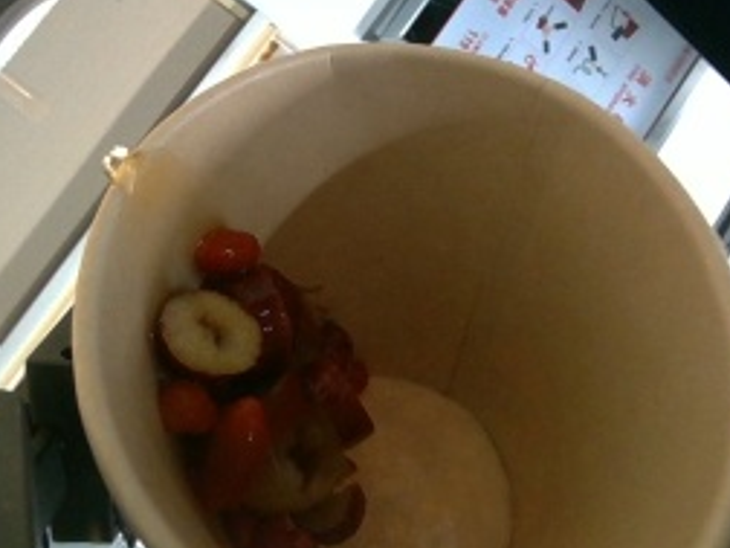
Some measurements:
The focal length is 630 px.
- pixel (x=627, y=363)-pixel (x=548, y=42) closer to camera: pixel (x=627, y=363)
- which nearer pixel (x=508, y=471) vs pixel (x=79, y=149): pixel (x=508, y=471)
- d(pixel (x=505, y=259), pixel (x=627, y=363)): 34 millimetres
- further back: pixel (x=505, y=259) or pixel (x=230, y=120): pixel (x=505, y=259)
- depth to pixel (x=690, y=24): 1607 millimetres
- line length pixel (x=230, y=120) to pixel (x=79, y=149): 1391 millimetres
